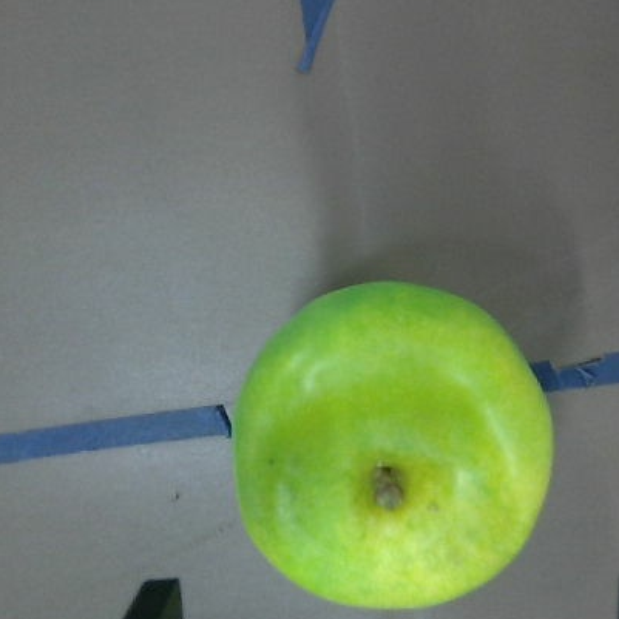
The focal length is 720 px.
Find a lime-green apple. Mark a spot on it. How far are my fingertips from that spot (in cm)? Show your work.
Where the fingertips would meet: at (395, 591), depth: about 16.0 cm
Lime-green apple: at (392, 425), depth: about 16.0 cm
Forward = object depth - fingertip depth = 16.0 - 16.0 = 0.0 cm
Right of the fingertips: about -0.1 cm
Down from the fingertips: about -3.7 cm
Distance = sqrt(forward^2 + right^2 + down^2) = sqrt(0.0^2 + (-0.1)^2 + (-3.7)^2) = 3.7 cm
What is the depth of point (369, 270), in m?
0.21
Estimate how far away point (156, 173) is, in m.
0.21
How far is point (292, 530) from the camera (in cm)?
16.3
